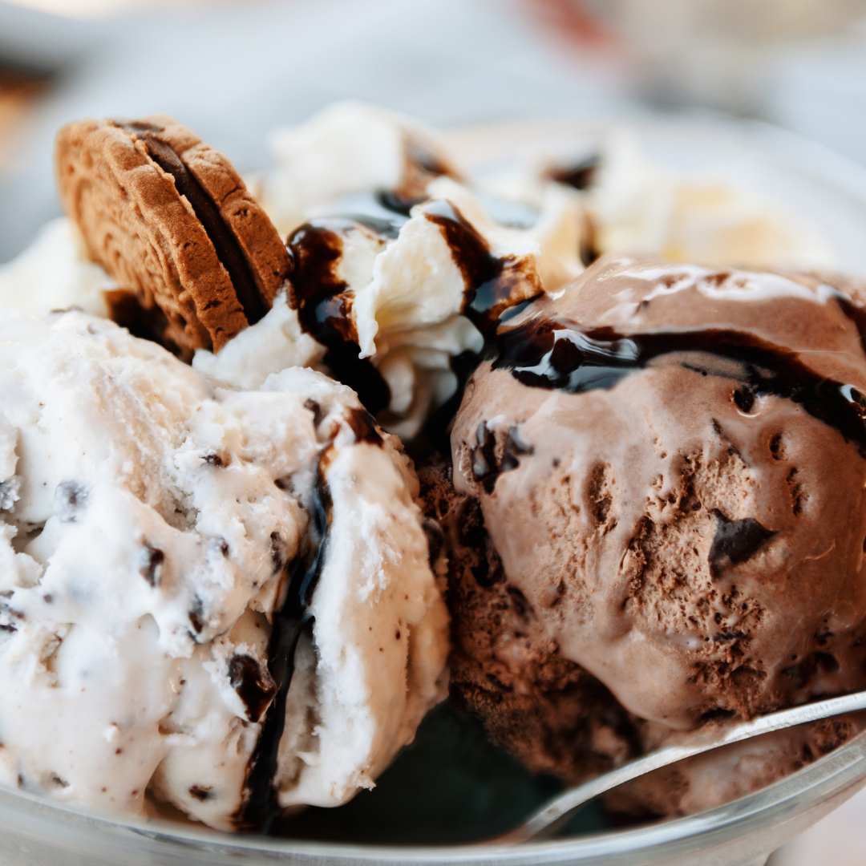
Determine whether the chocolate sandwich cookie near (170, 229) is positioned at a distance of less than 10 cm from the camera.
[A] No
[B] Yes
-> [A] No
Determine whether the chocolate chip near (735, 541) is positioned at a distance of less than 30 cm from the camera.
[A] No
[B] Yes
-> [B] Yes
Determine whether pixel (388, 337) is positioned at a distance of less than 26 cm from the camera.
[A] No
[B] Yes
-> [B] Yes
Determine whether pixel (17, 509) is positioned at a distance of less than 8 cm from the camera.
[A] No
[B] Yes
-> [A] No
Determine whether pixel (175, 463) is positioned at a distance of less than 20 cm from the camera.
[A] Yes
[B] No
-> [A] Yes
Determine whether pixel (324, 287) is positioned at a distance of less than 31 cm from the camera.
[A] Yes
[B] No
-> [A] Yes
